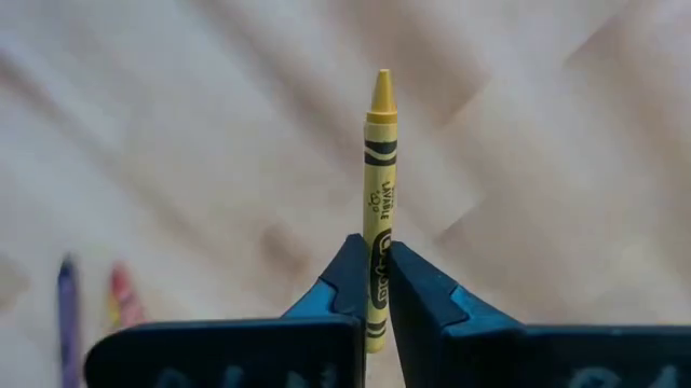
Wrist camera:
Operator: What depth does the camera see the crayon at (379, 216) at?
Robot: 9.7 cm
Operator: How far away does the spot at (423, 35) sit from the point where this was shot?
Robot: 18.1 cm
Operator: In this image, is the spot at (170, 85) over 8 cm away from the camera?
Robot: yes
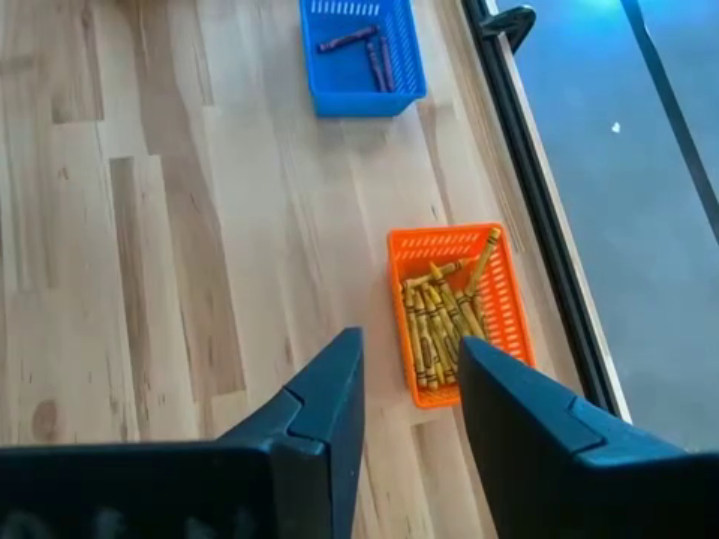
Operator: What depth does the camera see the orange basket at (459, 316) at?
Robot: 45.7 cm
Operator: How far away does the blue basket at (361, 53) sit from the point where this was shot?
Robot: 53.6 cm
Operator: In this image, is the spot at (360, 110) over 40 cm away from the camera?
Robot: yes
